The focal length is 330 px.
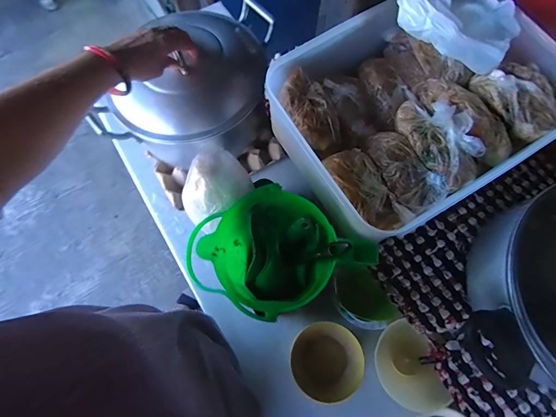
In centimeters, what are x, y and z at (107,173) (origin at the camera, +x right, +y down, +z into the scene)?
(-77.8, -15.8, 149.3)

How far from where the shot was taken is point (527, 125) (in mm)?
435

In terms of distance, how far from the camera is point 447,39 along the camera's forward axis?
42.1 cm

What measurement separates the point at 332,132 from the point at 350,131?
4.1 cm

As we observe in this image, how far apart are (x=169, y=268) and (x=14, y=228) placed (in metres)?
0.707

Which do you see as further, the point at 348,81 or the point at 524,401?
the point at 348,81

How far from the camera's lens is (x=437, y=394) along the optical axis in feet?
1.699

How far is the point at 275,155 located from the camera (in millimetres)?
680

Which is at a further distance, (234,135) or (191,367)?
(234,135)

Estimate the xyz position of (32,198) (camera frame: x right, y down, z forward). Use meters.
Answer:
(-1.090, -0.045, 1.458)

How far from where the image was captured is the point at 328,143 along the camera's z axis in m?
0.441

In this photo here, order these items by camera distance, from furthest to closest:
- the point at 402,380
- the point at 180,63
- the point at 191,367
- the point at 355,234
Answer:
the point at 402,380 > the point at 180,63 > the point at 355,234 > the point at 191,367

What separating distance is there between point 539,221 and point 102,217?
1493 mm

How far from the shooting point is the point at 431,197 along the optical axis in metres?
0.414

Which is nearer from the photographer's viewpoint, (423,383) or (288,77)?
(288,77)

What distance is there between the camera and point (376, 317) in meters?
0.558

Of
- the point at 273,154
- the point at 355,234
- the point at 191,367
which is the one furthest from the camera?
the point at 273,154

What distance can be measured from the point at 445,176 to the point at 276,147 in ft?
1.134

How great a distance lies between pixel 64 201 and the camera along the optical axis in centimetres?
146.0

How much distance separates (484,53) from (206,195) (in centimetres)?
40.9

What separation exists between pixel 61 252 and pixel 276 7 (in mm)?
1318

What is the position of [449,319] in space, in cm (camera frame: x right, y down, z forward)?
(22.5, 14.5, 43.0)

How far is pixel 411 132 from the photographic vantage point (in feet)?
1.401
